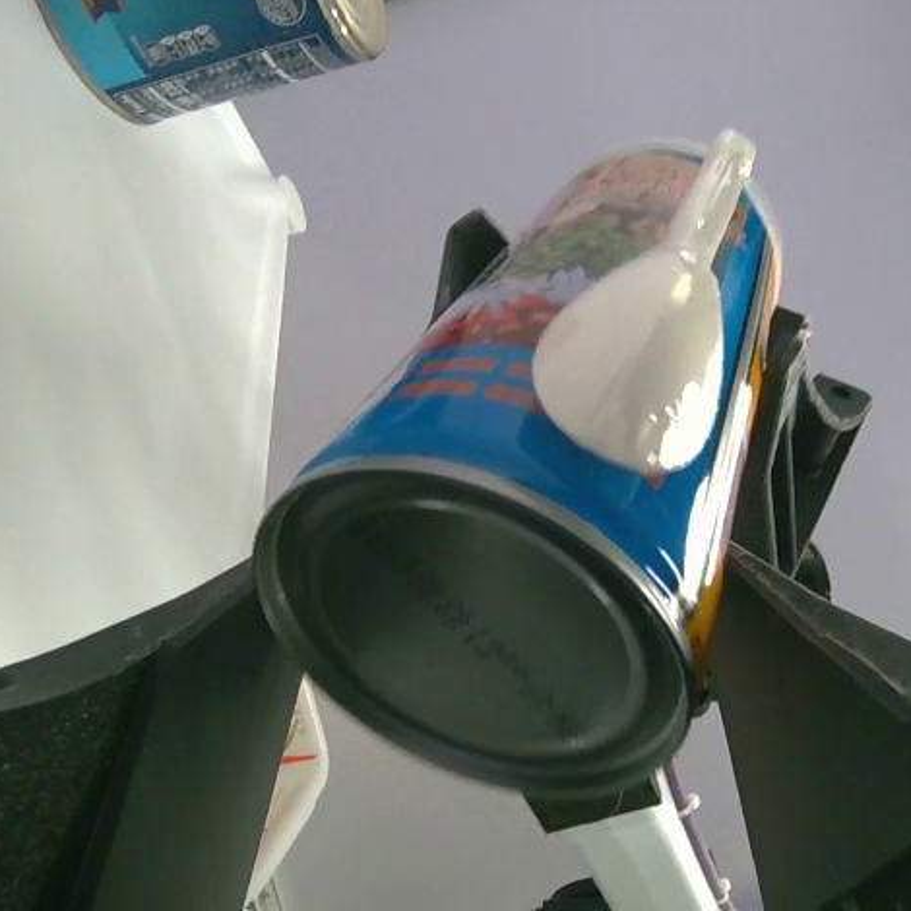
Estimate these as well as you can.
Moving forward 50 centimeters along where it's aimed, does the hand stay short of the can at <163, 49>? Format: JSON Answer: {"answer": false}
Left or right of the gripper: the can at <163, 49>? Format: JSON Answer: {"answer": "left"}
